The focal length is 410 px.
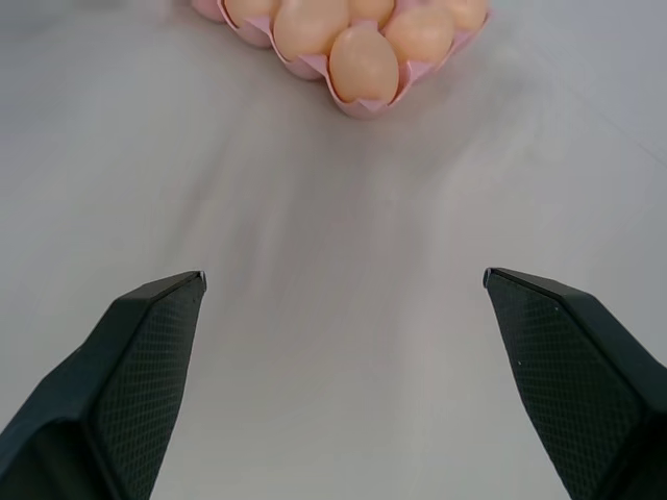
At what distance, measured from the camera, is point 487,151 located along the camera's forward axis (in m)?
0.25

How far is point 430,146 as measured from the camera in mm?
254

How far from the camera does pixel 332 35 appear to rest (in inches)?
9.16

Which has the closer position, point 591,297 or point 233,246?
point 591,297

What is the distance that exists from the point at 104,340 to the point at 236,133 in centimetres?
19.8

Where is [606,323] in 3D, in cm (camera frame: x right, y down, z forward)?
(4.7, 1.2, 6.9)

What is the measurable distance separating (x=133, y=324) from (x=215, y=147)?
0.19m

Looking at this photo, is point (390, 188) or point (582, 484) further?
point (390, 188)

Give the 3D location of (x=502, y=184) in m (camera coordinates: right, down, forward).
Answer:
(0.104, -0.039, 0.243)

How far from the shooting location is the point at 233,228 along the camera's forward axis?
0.21 metres

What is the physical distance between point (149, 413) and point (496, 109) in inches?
10.83

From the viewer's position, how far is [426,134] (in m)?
0.26

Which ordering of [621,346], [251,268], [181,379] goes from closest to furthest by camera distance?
[621,346], [181,379], [251,268]

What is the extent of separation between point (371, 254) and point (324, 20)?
0.14 metres

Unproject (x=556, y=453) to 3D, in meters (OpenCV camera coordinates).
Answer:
(0.041, 0.037, 0.074)

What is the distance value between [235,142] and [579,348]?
213 mm

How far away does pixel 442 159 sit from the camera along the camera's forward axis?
0.25 m

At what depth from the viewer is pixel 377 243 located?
0.22 m

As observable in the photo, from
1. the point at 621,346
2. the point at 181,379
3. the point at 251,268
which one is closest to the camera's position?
the point at 621,346

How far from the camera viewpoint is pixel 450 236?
0.733ft

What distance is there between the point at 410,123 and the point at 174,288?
215 mm

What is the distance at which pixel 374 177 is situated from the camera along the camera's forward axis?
0.783 feet

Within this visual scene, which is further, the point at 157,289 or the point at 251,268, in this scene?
the point at 251,268
